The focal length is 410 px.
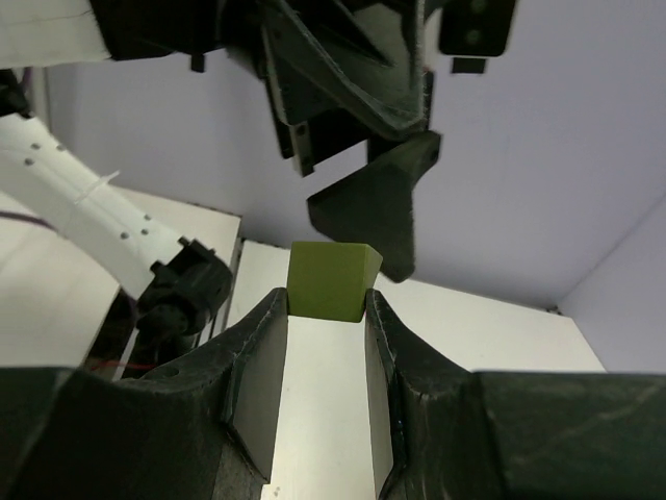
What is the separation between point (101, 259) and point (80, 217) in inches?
1.80

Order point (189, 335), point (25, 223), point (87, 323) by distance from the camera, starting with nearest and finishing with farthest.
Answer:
point (189, 335), point (87, 323), point (25, 223)

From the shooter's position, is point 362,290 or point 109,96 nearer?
point 362,290

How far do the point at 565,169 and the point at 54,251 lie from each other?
812mm

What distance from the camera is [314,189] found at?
0.713 meters

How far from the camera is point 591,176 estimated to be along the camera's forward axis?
0.722 m

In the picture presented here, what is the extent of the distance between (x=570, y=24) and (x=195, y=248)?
23.05 inches

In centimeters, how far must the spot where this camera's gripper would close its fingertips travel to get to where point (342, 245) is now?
2.1

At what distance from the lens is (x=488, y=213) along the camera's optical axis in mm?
761

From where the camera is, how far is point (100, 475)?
1.16 inches

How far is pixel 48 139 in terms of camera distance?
0.384m

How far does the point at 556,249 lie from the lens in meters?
0.825

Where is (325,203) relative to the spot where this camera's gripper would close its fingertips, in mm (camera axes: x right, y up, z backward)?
(-4, 43, -76)

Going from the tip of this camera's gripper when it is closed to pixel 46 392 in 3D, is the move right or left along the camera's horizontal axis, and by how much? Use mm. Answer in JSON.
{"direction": "left", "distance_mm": 19}

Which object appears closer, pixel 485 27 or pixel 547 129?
pixel 485 27

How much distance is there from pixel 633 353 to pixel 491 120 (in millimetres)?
486

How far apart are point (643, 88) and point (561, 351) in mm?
464

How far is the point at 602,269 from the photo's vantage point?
2.720 feet

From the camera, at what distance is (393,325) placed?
110 mm

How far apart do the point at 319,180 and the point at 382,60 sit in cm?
55.0

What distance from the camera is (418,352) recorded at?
0.287 ft

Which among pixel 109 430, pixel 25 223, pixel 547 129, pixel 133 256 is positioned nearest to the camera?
pixel 109 430

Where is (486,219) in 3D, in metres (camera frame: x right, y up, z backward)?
(0.272, 0.052, -0.770)

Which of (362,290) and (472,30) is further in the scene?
(472,30)

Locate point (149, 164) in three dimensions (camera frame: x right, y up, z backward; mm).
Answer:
(-317, 136, -668)

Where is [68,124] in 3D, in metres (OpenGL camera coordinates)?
(-0.422, 0.188, -0.621)

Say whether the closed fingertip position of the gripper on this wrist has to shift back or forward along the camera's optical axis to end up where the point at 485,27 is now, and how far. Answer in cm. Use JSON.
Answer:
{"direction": "forward", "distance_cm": 8.9}
